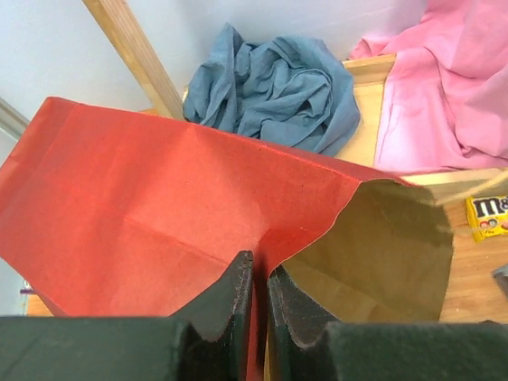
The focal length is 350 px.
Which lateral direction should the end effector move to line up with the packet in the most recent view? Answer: Right
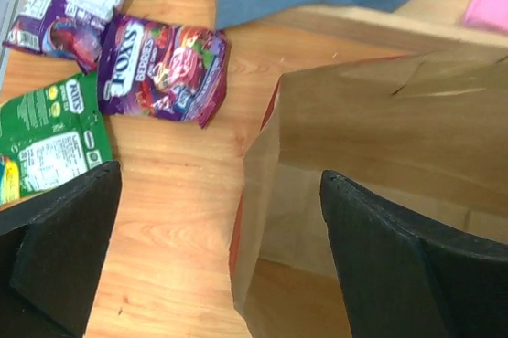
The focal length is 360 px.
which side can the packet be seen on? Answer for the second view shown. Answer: Left
